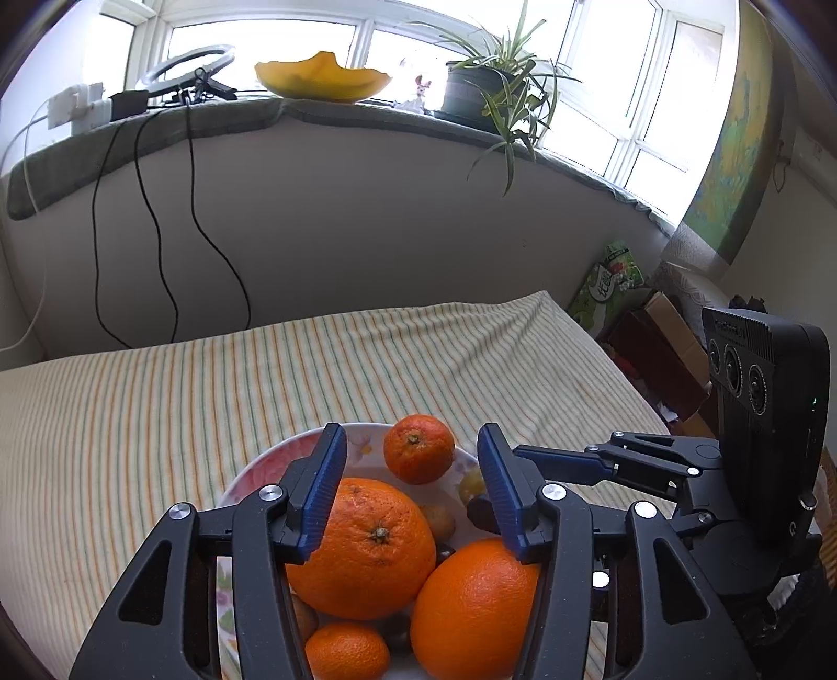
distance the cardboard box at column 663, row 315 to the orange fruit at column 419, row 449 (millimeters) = 743
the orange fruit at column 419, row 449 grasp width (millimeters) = 38
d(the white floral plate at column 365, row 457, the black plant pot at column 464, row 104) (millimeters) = 506
